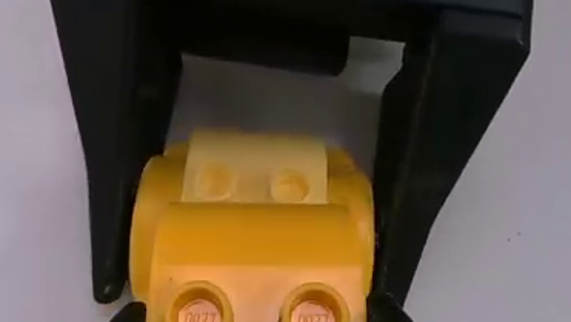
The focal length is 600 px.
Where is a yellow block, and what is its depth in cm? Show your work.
Pixel: (251, 278)
Edge pixels: (148, 307), (365, 304)
Span in pixels = √((365 − 148)² + (307 − 304)²) = 217 px
Physical span ≈ 3.1 cm
Depth = focal length × physical span / span in pixels = 600 × 3.1 / 217 = 8.6 cm
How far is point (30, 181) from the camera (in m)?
0.177
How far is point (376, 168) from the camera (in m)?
0.176
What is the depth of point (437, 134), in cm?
12.8
